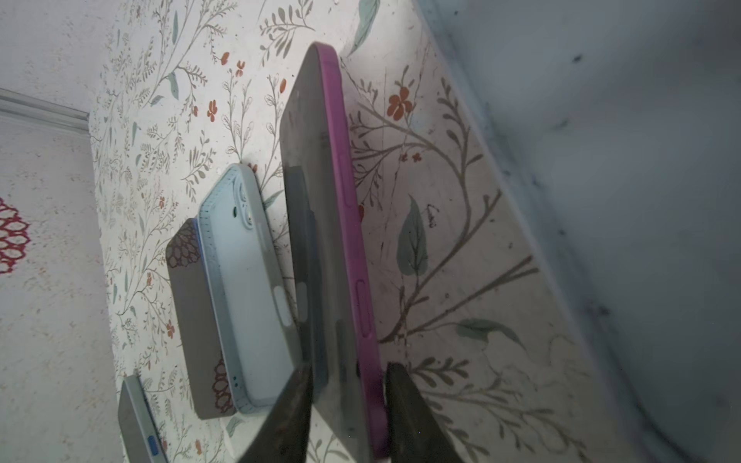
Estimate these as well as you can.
Question: Along the viewing direction, how far away is the pink phone?
Answer: Around 0.084 m

